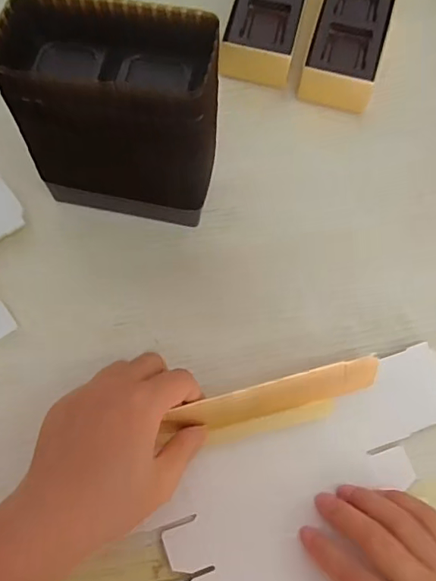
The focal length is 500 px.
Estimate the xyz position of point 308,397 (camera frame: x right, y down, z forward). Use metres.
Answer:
(0.056, 0.066, 0.301)

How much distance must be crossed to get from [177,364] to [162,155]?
0.421 feet

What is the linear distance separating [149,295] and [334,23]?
261 mm

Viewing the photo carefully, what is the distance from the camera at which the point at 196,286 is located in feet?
1.145

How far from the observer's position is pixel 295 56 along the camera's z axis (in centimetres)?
40.3

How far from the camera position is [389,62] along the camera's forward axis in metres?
0.441

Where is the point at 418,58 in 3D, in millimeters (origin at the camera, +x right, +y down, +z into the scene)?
(169, -194, 446)

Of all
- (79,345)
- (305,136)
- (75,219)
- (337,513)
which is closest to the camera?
(337,513)

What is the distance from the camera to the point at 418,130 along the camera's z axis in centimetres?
41.9

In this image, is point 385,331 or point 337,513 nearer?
point 337,513

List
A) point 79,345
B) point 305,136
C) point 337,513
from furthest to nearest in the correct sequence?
point 305,136
point 79,345
point 337,513

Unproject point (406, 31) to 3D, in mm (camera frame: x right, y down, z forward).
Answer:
(161, -221, 455)

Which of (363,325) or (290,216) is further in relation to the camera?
(290,216)

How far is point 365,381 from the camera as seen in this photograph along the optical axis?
30.6 centimetres

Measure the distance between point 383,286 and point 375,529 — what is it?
170 mm

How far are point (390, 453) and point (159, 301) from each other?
180 millimetres

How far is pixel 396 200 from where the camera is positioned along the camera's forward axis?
394mm

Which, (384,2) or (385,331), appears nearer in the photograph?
(385,331)

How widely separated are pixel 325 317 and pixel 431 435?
0.101m

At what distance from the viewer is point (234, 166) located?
0.388 m

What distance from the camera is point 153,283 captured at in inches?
13.71

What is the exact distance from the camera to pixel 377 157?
1.345ft

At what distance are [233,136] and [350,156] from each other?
9.4 centimetres
